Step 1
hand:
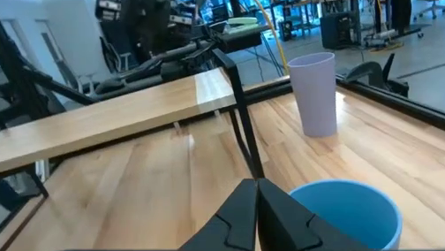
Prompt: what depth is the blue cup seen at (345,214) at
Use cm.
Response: 21.2 cm

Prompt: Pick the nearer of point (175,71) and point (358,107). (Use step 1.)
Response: point (358,107)

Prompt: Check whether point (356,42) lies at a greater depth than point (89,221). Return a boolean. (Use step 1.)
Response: true

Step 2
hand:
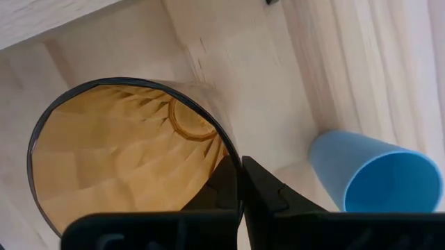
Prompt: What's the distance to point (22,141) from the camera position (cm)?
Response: 27.0 cm

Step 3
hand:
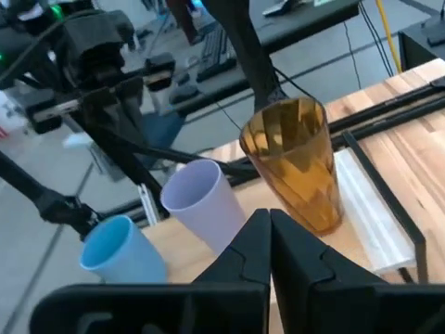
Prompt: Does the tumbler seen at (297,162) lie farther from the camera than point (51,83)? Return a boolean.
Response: false

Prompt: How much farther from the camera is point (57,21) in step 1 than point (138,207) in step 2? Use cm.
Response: 352.0 cm

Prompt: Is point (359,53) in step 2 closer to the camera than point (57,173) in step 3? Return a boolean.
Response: true

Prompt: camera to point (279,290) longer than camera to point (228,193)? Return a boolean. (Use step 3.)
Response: false

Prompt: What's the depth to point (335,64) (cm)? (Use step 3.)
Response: 234.9 cm

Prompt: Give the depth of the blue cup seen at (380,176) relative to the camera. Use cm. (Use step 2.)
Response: 23.1 cm

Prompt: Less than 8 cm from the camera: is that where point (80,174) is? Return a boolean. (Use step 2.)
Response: false

